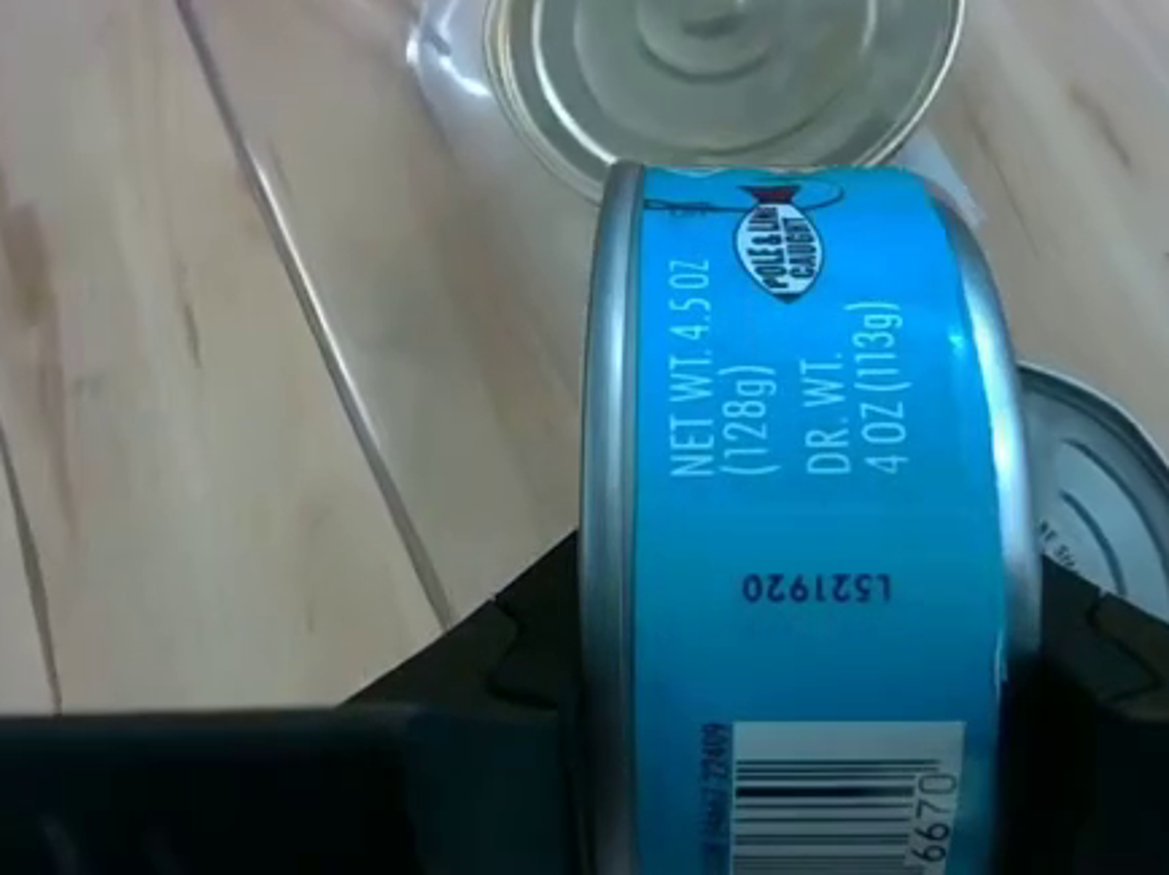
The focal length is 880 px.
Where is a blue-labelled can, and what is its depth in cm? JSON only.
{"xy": [812, 555], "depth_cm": 6.1}
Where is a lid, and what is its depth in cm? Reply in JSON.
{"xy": [717, 41], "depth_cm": 15.8}
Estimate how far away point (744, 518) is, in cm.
6.2
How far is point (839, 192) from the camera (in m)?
0.079
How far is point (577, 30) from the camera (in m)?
0.162
